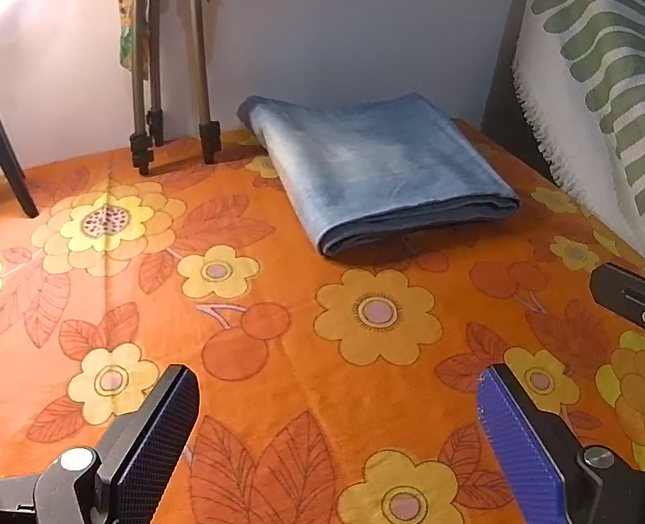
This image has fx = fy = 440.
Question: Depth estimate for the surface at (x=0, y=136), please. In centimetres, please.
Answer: About 32.8 centimetres.

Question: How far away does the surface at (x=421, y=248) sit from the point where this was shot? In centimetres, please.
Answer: About 37.4 centimetres.

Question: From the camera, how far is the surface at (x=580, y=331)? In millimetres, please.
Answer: About 305 millimetres.

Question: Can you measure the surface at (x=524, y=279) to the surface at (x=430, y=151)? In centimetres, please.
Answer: About 16.8 centimetres.

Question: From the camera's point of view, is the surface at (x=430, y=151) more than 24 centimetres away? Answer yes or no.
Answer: Yes.

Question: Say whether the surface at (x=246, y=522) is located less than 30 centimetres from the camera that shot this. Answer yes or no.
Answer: Yes.

